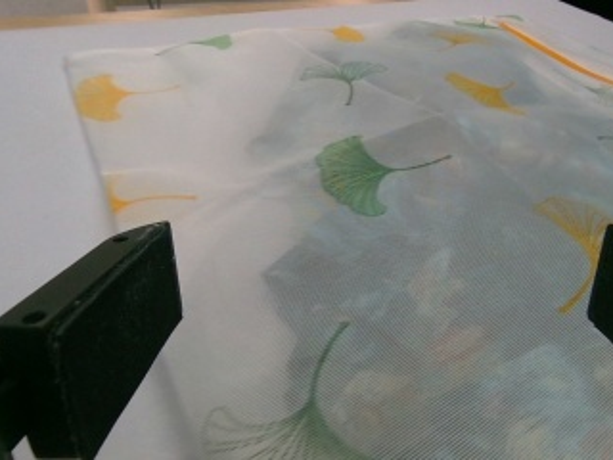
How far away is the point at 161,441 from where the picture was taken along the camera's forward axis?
5.08 inches

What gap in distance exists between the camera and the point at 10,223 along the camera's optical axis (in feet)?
0.626

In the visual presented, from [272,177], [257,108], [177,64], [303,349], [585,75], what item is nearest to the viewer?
[303,349]

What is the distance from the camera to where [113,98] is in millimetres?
265

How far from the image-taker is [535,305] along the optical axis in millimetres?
152

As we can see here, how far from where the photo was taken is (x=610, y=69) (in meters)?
0.385

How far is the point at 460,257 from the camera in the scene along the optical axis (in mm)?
166

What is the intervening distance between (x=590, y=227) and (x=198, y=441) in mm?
187

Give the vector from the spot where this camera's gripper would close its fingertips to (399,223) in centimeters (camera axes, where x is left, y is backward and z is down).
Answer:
(-2.0, -6.1, -1.0)

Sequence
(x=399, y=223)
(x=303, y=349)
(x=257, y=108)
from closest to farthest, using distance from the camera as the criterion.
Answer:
(x=303, y=349)
(x=399, y=223)
(x=257, y=108)

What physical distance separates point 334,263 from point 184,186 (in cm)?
8.5

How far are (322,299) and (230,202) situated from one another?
68 mm

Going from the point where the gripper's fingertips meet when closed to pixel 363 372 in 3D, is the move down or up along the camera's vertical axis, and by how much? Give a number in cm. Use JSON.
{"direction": "down", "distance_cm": 4.0}

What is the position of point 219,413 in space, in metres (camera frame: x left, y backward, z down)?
(0.026, -0.130, 0.056)

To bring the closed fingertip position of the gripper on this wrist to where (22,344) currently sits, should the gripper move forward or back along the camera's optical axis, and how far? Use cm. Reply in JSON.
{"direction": "back", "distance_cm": 5.5}

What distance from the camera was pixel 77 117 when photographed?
0.251 meters

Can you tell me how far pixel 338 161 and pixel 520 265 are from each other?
9.7 centimetres

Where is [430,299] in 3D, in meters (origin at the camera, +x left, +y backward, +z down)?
(-0.047, -0.155, 0.027)

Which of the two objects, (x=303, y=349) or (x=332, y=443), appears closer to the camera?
(x=332, y=443)

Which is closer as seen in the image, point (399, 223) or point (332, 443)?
point (332, 443)

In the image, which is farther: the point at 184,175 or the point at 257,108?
the point at 257,108

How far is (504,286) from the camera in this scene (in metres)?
0.158

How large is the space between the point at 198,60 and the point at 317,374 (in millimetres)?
251

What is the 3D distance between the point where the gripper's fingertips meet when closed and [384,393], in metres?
0.050

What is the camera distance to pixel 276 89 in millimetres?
266

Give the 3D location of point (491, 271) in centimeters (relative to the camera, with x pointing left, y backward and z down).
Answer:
(-7.5, -16.2, 1.7)

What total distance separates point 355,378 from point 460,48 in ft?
1.044
